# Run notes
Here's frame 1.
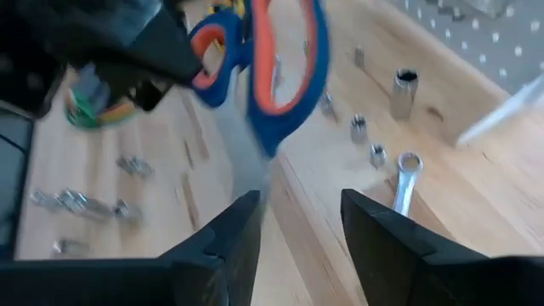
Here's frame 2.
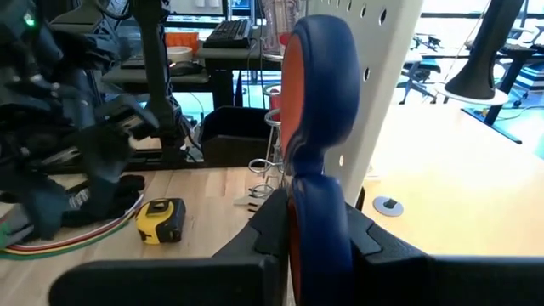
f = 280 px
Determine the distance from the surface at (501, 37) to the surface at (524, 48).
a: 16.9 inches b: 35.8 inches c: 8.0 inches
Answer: b: 35.8 inches
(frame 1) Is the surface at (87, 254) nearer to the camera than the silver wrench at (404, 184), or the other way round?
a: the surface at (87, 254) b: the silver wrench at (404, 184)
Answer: b: the silver wrench at (404, 184)
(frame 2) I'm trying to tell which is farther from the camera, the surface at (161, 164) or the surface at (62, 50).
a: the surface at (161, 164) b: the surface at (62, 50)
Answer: a: the surface at (161, 164)
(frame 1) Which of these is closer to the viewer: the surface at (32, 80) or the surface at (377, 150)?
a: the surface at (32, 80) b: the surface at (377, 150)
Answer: a: the surface at (32, 80)
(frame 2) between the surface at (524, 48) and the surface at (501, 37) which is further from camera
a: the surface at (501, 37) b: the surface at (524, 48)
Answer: b: the surface at (524, 48)
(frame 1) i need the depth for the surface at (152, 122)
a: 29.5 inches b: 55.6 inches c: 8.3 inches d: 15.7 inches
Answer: d: 15.7 inches
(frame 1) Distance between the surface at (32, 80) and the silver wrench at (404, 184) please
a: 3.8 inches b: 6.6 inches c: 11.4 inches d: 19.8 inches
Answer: c: 11.4 inches
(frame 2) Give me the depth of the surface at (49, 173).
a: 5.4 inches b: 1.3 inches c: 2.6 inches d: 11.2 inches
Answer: d: 11.2 inches
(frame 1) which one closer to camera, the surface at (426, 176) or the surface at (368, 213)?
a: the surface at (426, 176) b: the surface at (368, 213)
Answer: b: the surface at (368, 213)
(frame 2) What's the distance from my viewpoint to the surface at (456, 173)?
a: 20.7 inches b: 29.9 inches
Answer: b: 29.9 inches
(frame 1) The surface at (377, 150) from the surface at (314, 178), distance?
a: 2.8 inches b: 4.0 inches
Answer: a: 2.8 inches
